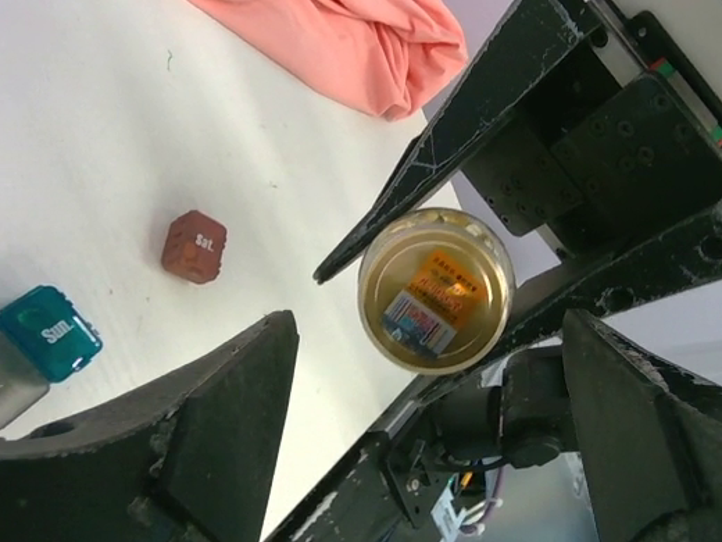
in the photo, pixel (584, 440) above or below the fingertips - below
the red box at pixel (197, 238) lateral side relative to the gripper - left
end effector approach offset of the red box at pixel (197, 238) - 5 inches
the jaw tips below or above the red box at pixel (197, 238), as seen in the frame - below
